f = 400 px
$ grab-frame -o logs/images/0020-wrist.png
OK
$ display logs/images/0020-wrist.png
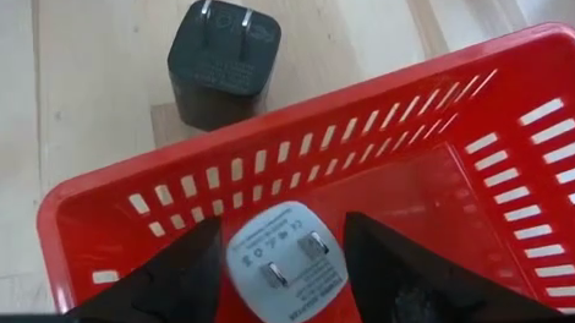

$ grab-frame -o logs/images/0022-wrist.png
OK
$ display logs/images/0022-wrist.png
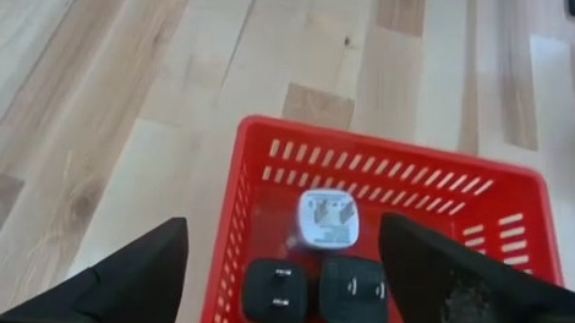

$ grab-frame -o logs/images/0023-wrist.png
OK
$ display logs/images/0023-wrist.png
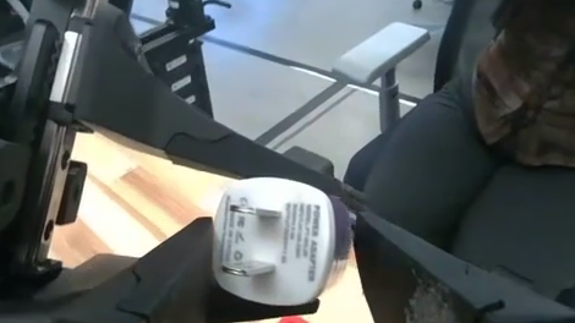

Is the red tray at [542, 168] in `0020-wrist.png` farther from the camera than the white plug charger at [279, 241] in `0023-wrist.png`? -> Yep.
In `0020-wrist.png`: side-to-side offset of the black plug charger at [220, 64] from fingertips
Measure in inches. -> Left by 0.8 in.
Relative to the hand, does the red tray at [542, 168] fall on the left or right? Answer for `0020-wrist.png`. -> Right.
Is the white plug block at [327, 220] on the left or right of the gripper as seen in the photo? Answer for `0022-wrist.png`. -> Right.
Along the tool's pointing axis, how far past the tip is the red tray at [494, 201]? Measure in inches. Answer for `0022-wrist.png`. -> Approx. 3.6 in.
